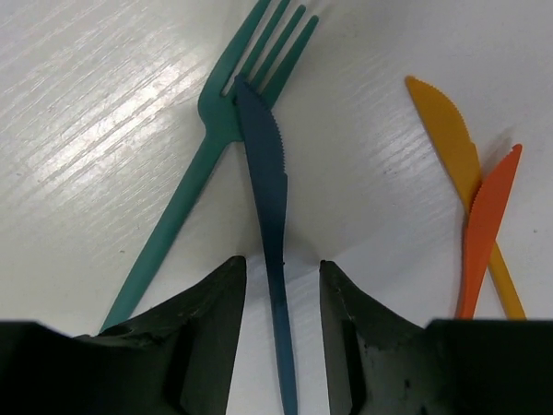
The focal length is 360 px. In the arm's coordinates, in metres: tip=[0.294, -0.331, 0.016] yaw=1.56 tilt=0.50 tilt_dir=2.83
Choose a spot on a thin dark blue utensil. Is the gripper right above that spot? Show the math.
Thin dark blue utensil: pixel (264, 154)
Going straight down, the gripper lands at: (279, 262)
Gap right in the image ≈ -0.005 m
Gap up in the image ≈ 0.046 m
Image right, in the arm's axes = (cos(yaw), sin(yaw)) = (cos(1.56), sin(1.56)) = (0.011, 1.000)
Image up, in the arm's axes = (-sin(yaw), cos(yaw)) = (-1.000, 0.011)
Move = gap right × image right + gap up × image up = -0.005 × (0.011, 1.000) + 0.046 × (-1.000, 0.011) = (-0.046, -0.004) m
New position = tip + move = (0.294, -0.331) + (-0.046, -0.004) = (0.248, -0.335) m
Distance to move = √((-0.046)² + (-0.004)²) = 0.046 m
Lined up (within 0.02 m)? 0.046 ≥ 0.02, so no
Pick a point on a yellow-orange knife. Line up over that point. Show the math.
Yellow-orange knife: pixel (441, 117)
Going straight down, the gripper lands at: (279, 262)
Gap right in the image ≈ 0.060 m
Gap up in the image ≈ 0.059 m
Image right, in the arm's axes = (cos(yaw), sin(yaw)) = (cos(1.56), sin(1.56)) = (0.011, 1.000)
Image up, in the arm's axes = (-sin(yaw), cos(yaw)) = (-1.000, 0.011)
Move = gap right × image right + gap up × image up = 0.060 × (0.011, 1.000) + 0.059 × (-1.000, 0.011) = (-0.058, 0.061) m
New position = tip + move = (0.294, -0.331) + (-0.058, 0.061) = (0.236, -0.270) m
Distance to move = √((-0.058)² + 0.061²) = 0.084 m
Already lined up (within 0.02 m)? 0.084 ≥ 0.02, so no
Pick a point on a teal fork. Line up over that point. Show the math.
Teal fork: pixel (217, 111)
Going straight down, the gripper lands at: (279, 262)
Gap right in the image ≈ -0.021 m
Gap up in the image ≈ 0.062 m
Image right, in the arm's axes = (cos(yaw), sin(yaw)) = (cos(1.56), sin(1.56)) = (0.011, 1.000)
Image up, in the arm's axes = (-sin(yaw), cos(yaw)) = (-1.000, 0.011)
Move = gap right × image right + gap up × image up = -0.021 × (0.011, 1.000) + 0.062 × (-1.000, 0.011) = (-0.062, -0.020) m
New position = tip + move = (0.294, -0.331) + (-0.062, -0.020) = (0.232, -0.351) m
Distance to move = √((-0.062)² + (-0.020)²) = 0.065 m
Already lined up (within 0.02 m)? 0.065 ≥ 0.02, so no
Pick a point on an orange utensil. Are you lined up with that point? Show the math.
Orange utensil: pixel (490, 202)
Going straight down, the gripper lands at: (279, 262)
Gap right in the image ≈ 0.088 m
Gap up in the image ≈ 0.025 m
Image right, in the arm's axes = (cos(yaw), sin(yaw)) = (cos(1.56), sin(1.56)) = (0.011, 1.000)
Image up, in the arm's axes = (-sin(yaw), cos(yaw)) = (-1.000, 0.011)
Move = gap right × image right + gap up × image up = 0.088 × (0.011, 1.000) + 0.025 × (-1.000, 0.011) = (-0.024, 0.088) m
New position = tip + move = (0.294, -0.331) + (-0.024, 0.088) = (0.270, -0.243) m
Distance to move = √((-0.024)² + 0.088²) = 0.091 m
Lined up (within 0.02 m)? 0.091 ≥ 0.02, so no
